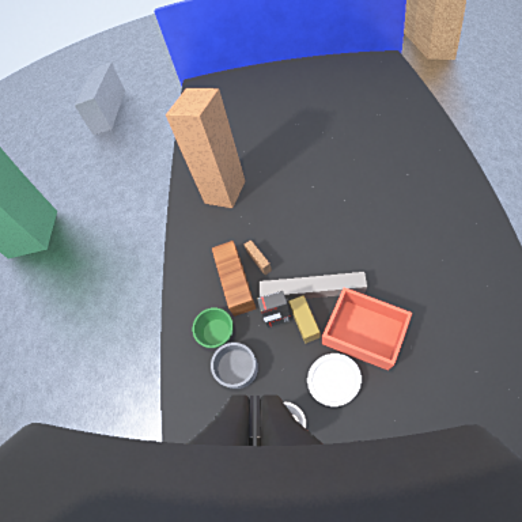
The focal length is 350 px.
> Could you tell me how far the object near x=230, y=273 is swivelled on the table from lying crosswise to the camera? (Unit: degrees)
73
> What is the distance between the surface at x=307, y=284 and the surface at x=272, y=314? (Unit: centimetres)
7
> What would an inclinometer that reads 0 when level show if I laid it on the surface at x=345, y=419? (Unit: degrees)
0
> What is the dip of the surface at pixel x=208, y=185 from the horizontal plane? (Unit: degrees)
90
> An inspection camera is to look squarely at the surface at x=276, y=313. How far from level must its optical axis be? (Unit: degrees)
1
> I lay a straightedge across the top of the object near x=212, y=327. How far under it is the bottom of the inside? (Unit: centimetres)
2
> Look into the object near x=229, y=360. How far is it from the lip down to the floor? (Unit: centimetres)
2
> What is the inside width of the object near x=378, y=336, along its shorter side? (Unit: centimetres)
7
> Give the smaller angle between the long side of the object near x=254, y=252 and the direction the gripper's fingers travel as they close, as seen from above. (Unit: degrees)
57
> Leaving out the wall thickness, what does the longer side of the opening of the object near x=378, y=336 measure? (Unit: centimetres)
9
